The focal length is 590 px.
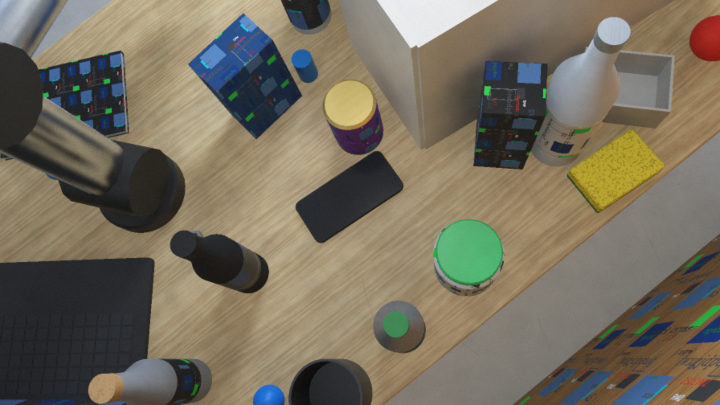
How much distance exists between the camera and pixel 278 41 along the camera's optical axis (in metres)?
0.957

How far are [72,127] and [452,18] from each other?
44.2 centimetres

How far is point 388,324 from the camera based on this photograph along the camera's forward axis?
69.0cm

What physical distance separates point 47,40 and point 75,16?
117mm

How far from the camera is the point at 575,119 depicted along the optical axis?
68.0 centimetres

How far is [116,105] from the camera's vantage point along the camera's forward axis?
95.3 centimetres

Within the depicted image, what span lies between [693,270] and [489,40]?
88.9 centimetres

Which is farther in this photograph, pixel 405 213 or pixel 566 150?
pixel 405 213

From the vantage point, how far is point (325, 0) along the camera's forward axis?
0.910 meters

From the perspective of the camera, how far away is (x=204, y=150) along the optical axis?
3.032ft

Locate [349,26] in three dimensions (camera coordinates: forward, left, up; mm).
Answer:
(854, 16, 257)

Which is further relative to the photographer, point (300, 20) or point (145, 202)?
point (300, 20)

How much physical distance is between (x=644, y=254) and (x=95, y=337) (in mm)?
1252

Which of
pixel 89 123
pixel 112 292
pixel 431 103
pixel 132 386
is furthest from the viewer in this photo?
pixel 89 123

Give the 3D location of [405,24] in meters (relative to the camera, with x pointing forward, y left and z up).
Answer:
(0.596, -0.046, 0.181)

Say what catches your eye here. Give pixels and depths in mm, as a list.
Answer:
- bottle (154, 383): 680 mm
- box (509, 113): 669 mm
- can (353, 116): 785 mm

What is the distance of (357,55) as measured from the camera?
36.52 inches

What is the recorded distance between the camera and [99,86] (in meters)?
0.967
